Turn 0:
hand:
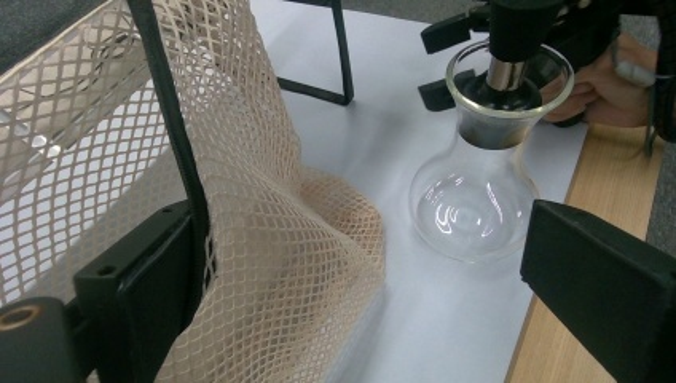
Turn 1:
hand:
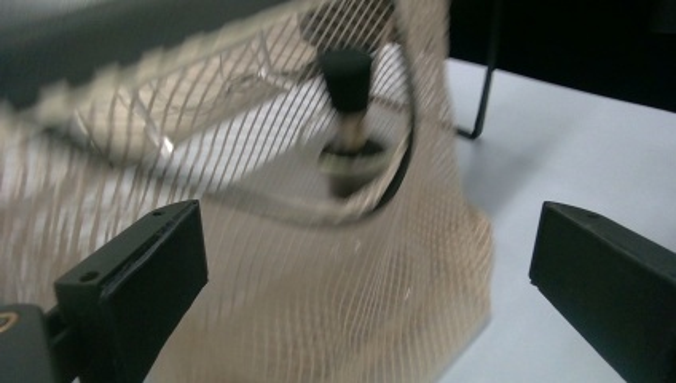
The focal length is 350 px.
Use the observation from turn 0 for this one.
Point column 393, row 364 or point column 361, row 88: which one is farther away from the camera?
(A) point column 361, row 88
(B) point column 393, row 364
A
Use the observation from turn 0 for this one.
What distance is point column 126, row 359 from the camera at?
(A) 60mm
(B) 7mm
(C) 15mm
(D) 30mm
A
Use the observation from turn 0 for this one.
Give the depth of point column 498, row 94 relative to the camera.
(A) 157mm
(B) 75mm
A
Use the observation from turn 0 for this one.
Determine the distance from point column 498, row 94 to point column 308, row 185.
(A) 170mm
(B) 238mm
A
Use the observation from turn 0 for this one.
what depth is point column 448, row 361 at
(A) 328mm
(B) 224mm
B
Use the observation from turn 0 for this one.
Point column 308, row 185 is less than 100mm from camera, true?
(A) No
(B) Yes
A
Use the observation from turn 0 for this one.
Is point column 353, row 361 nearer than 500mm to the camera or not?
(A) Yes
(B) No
A
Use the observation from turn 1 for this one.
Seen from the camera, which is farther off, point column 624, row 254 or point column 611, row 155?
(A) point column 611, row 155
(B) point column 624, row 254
A
